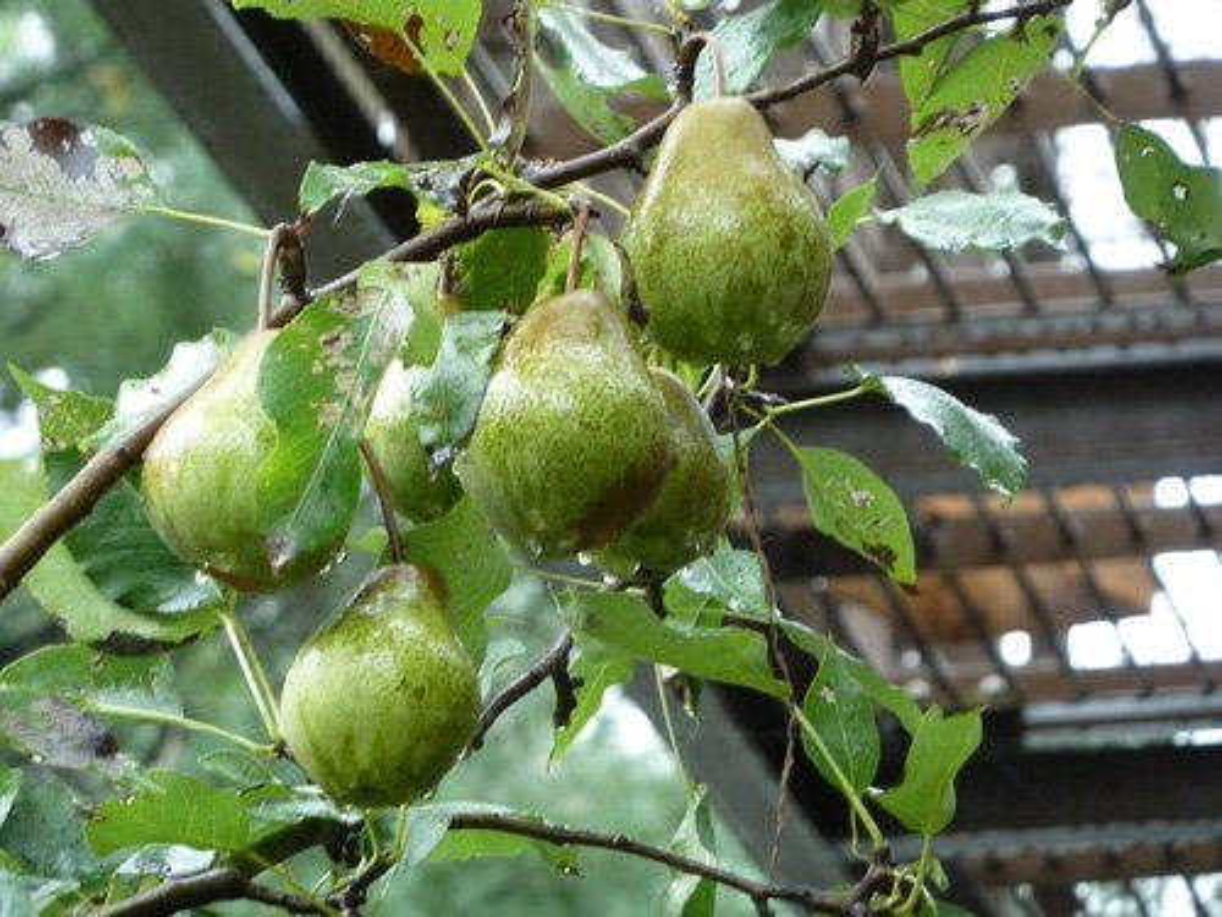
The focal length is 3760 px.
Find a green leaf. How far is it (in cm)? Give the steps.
Location: (321, 414)
Edges: (284, 561), (355, 292)
Size in pixels = sqrt((355 - 284)^2 + (561 - 292)^2) = 278 px
True size: about 8.1 cm
Depth = focal length * true size / size in pixels = 3760 * 8.1 / 278 = 109.6 cm
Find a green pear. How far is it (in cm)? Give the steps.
Location: (727, 240)
Edges: (707, 99), (744, 360)
Size in pixels = sqrt((744 - 707)^2 + (360 - 99)^2) = 264 px
True size: about 7.9 cm
Depth = focal length * true size / size in pixels = 3760 * 7.9 / 264 = 112.5 cm
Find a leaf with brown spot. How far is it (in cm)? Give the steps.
Location: (859, 509)
Edges: (802, 448), (915, 580)
Size in pixels = sqrt((915 - 802)^2 + (580 - 448)^2) = 174 px
True size: about 6.7 cm
Depth = focal length * true size / size in pixels = 3760 * 6.7 / 174 = 144.8 cm
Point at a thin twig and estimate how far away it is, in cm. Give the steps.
Location: (773, 617)
Edges: (739, 377), (773, 871)
Size in pixels = sqrt((773 - 739)^2 + (871 - 377)^2) = 495 px
True size: about 17.9 cm
Depth = focal length * true size / size in pixels = 3760 * 17.9 / 495 = 136.0 cm
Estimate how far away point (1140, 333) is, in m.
2.100
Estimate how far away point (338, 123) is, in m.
1.745
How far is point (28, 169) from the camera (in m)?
1.217
